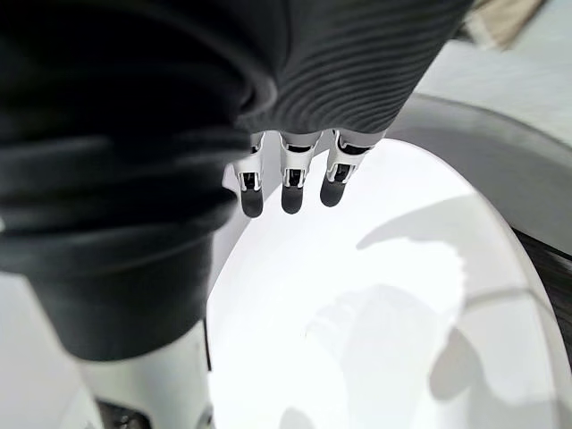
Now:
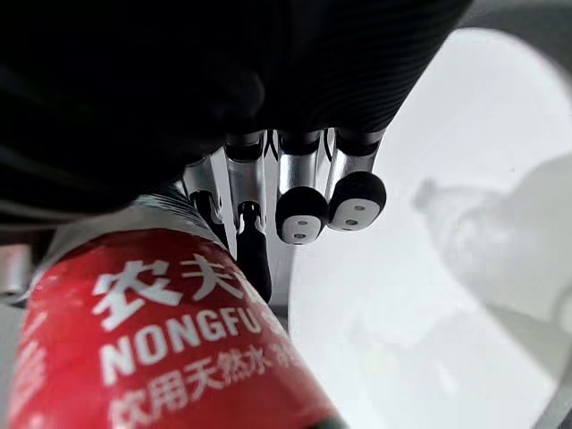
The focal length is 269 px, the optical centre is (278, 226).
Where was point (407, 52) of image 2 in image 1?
on the gripper
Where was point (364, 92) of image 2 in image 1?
on the gripper
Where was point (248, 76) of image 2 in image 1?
on the gripper
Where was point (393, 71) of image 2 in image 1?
on the gripper
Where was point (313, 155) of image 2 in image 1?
on the gripper
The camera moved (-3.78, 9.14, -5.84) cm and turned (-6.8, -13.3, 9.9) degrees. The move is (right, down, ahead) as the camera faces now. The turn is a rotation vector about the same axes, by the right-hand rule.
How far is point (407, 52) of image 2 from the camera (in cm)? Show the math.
Same point in image 1: it moves with the camera, so can't triangulate
Estimated depth: about 4.9 cm
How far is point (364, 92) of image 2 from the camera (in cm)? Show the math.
Same point in image 1: it moves with the camera, so can't triangulate
Estimated depth: about 5.7 cm
